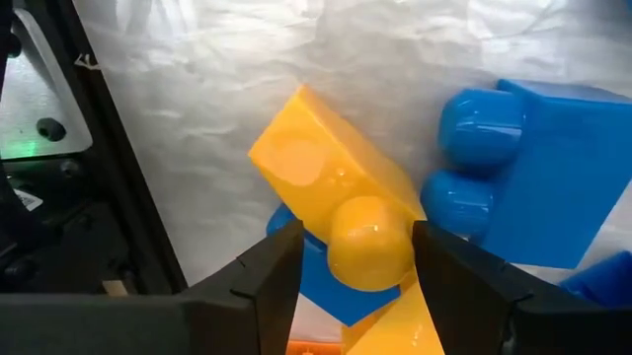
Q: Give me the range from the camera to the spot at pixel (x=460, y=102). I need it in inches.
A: It's about 4.4 inches away.
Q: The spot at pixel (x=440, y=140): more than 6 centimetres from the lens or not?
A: Yes
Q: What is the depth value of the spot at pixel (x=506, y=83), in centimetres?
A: Its depth is about 11.9 centimetres.
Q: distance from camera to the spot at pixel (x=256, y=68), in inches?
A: 5.1 inches from the camera.
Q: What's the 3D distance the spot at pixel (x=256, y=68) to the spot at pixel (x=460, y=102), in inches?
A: Best guess: 3.1 inches.
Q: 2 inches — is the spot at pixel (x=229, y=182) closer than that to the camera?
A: No
